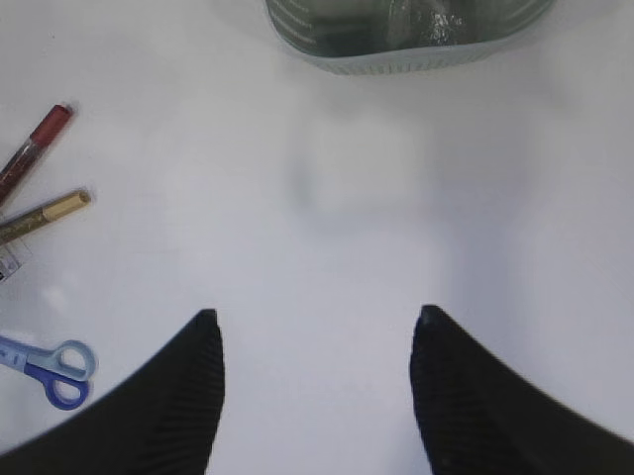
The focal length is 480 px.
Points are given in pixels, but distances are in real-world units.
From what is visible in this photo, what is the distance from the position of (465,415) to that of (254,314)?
28.4 centimetres

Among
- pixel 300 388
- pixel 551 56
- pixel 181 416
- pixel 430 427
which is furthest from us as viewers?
pixel 300 388

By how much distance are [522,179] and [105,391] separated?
34.5 cm

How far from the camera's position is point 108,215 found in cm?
37.1

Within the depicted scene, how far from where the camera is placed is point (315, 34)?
335 millimetres

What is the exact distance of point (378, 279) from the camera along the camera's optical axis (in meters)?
0.34

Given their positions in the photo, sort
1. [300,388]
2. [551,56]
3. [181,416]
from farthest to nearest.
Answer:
[300,388]
[551,56]
[181,416]

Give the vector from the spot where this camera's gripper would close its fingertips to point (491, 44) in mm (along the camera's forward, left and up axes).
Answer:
(118, -86, 111)

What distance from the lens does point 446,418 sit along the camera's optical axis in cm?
9.6

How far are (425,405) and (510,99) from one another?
26.3 centimetres

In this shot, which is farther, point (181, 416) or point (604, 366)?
point (604, 366)

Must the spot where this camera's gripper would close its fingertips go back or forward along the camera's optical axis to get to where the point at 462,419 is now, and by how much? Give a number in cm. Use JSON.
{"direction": "back", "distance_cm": 3.3}

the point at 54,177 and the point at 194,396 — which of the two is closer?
the point at 194,396

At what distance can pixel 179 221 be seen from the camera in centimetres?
36.2

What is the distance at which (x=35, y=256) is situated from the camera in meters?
0.38

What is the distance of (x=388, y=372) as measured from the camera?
13.55 inches

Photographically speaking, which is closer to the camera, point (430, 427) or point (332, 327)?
point (430, 427)

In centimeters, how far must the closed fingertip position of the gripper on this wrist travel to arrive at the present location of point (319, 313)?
23.2

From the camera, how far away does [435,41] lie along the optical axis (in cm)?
32.3

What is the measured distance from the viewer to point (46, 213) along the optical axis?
36.5 centimetres

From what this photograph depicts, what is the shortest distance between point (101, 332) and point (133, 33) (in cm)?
22.7

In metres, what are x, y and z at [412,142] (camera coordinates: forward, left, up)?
(0.332, -0.064, 0.052)

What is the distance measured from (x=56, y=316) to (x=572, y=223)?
1.255 ft

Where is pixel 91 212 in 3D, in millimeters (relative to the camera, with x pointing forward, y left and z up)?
(373, 174, 5)

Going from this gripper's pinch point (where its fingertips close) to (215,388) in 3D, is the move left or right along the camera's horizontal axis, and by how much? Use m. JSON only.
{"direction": "left", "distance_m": 0.022}

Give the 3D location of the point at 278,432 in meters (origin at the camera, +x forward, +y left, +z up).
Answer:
(0.360, 0.030, -0.158)

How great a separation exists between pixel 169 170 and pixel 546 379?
0.30 m
